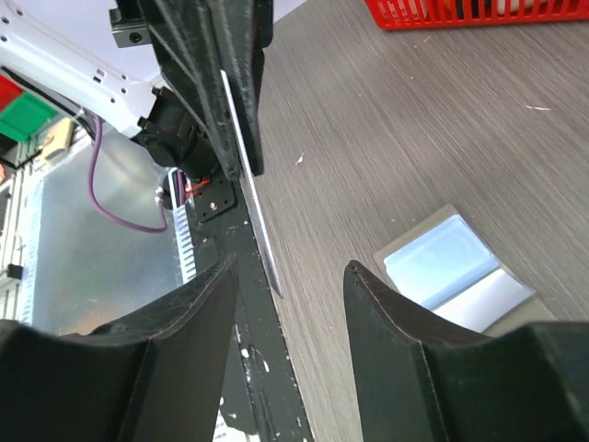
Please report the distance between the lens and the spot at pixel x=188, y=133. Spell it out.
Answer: forty-nine centimetres
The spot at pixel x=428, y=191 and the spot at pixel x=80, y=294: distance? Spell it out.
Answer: fifty-eight centimetres
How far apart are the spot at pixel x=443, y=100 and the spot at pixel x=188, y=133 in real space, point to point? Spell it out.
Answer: thirty-four centimetres
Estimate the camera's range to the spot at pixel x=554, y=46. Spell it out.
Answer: forty-two centimetres
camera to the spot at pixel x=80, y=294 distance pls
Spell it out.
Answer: sixty-one centimetres
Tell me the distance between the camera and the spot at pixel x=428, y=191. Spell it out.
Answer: forty-two centimetres
